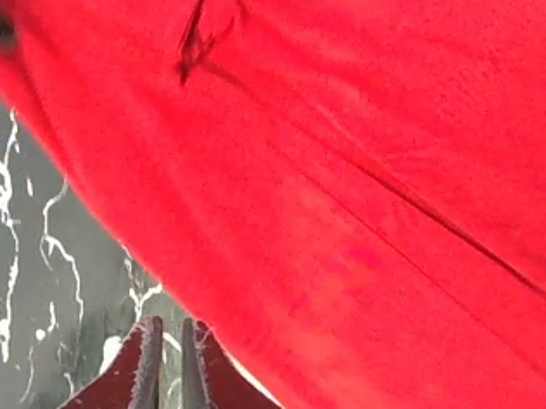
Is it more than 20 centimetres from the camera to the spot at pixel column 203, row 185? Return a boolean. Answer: True
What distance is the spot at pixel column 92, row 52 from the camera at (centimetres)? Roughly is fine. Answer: Its depth is about 40 centimetres.
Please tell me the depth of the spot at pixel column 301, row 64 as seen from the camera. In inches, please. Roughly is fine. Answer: That's 14 inches.
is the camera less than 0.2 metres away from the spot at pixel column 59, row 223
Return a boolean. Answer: False
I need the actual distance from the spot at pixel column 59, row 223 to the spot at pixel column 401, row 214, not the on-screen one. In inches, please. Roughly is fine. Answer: 8 inches or so.
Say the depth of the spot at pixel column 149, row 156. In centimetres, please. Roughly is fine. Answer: Estimated at 38 centimetres.
